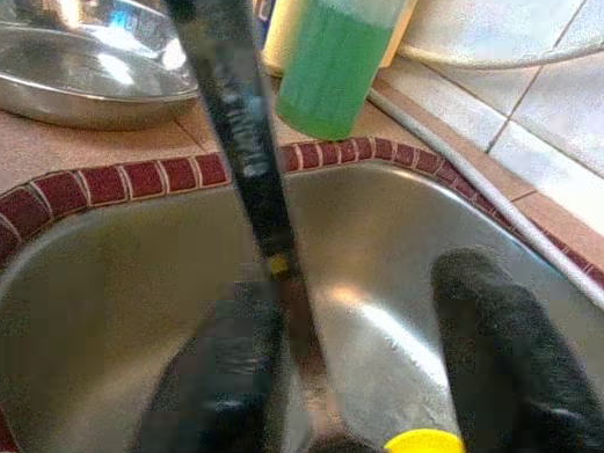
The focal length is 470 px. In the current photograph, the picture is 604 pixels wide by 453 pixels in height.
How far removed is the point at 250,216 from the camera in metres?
0.06

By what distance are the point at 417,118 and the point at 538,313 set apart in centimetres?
37.3

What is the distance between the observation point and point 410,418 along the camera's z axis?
346 mm

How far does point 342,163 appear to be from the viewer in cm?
33.0

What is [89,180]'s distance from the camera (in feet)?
0.71

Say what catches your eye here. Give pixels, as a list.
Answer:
- thin dark bar (235, 130)

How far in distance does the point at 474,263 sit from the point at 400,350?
322 millimetres

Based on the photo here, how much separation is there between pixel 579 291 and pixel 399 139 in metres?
0.17

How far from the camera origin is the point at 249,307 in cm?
7.4

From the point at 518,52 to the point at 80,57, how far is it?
0.33m

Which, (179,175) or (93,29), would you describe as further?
(93,29)

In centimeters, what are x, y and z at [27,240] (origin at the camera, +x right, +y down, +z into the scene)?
(-10.9, 0.6, 18.8)

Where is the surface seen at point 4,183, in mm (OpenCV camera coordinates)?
(-122, -17, 196)

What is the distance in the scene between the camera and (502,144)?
398 mm

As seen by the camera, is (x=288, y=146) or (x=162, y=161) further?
(x=288, y=146)

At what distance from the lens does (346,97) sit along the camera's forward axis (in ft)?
1.00

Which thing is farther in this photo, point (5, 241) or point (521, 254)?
point (521, 254)

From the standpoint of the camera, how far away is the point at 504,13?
37.6 centimetres
